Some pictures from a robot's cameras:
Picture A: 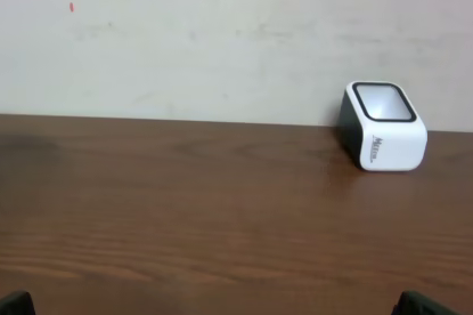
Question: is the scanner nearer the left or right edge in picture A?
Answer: right

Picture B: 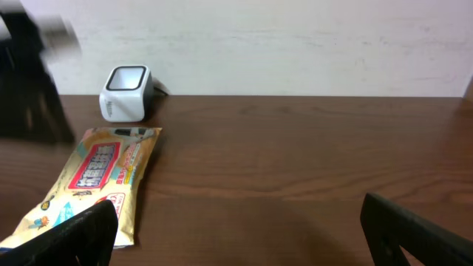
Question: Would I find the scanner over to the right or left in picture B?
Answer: left

